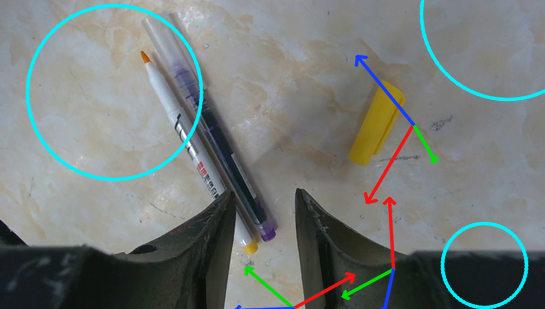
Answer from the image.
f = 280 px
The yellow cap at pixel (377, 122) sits 2.7 in from the gripper's fingertips.
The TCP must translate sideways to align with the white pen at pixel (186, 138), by 1.8 in left.
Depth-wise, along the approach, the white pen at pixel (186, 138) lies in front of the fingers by 1.2 in.
